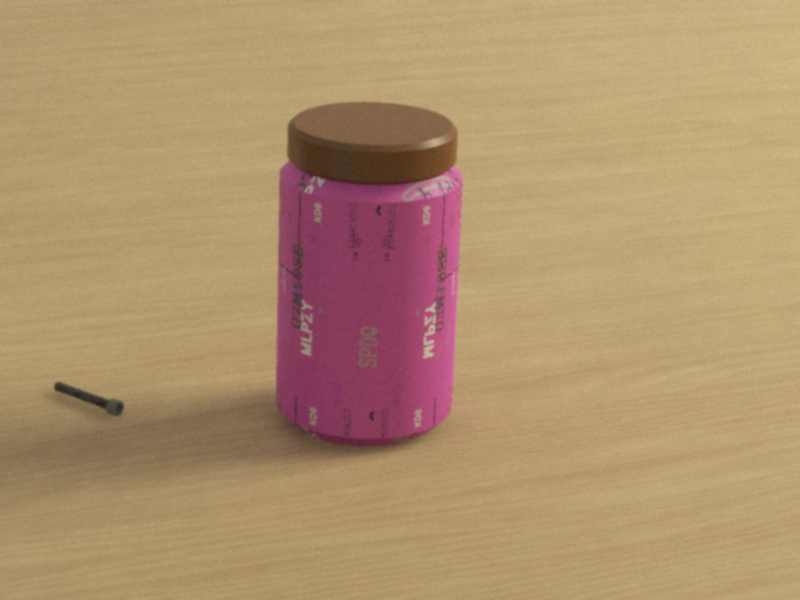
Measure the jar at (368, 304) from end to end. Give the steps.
True span ≈ 13.0 cm
Edges: (366, 445), (372, 102)
Apparent span = √((372 - 366)² + (445 - 102)²) = 343 px
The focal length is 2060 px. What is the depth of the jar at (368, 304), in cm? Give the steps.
Distance = focal length × true span / apparent span = 2060 × 13.0 / 343 = 78.1 cm
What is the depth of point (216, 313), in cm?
90.4
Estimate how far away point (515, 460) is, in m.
0.772
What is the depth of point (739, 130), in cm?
121.7
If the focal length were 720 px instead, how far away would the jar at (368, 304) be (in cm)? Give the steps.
Distance = focal length × true span / apparent span = 720 × 13.0 / 343 = 27.3 cm
